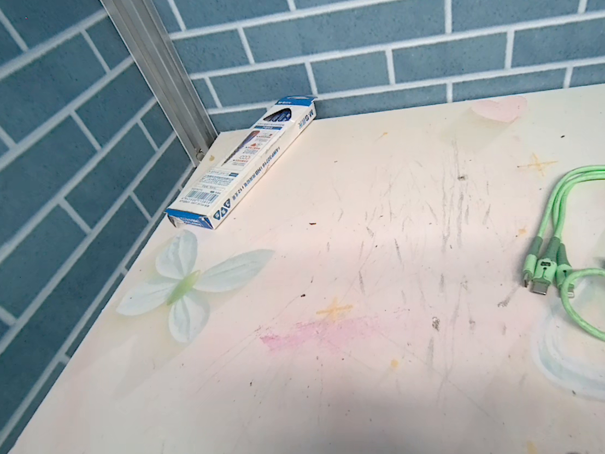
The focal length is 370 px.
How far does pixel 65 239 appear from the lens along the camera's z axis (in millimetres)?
361

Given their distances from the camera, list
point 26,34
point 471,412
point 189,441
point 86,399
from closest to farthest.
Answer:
point 471,412 → point 189,441 → point 86,399 → point 26,34

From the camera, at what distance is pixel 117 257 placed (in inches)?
16.01

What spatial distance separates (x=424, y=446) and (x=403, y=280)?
99mm

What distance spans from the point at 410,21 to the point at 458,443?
368mm

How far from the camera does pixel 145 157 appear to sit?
1.484ft

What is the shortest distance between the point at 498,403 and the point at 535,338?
42mm

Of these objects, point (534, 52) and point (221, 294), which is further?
point (534, 52)

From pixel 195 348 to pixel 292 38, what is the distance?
1.053ft

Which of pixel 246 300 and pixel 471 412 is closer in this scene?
pixel 471 412

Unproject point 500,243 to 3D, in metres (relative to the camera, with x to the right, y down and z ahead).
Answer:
(0.136, 0.011, 0.229)

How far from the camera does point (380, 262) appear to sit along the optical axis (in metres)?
0.254

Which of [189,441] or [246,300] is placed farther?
[246,300]

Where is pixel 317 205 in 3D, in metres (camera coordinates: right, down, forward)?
(0.016, -0.015, 0.322)

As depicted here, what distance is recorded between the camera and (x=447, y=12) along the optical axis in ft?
1.189

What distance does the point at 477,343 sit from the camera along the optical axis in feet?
0.614

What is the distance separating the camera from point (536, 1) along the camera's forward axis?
0.333 meters

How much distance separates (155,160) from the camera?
46.4 centimetres

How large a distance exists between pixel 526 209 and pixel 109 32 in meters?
0.424

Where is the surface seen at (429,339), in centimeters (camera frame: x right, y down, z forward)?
(7.4, 6.2, 19.9)

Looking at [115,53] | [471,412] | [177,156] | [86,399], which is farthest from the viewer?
[177,156]

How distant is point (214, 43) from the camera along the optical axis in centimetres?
45.5

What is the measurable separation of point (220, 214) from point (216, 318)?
0.102m
